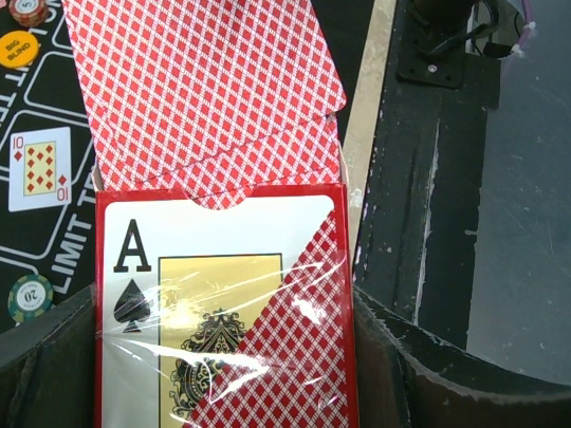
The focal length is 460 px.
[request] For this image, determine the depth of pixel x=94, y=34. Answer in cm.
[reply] Pixel x=94, y=34 sits about 12cm away.
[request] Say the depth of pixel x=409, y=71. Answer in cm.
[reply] I'd estimate 51cm.
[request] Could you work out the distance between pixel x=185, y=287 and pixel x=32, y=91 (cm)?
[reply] approx 47cm
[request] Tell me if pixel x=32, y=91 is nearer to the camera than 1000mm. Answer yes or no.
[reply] Yes
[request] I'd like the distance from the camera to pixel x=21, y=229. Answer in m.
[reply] It's about 0.43m away.
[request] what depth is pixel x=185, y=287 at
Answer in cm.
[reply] It's roughly 11cm from the lens.
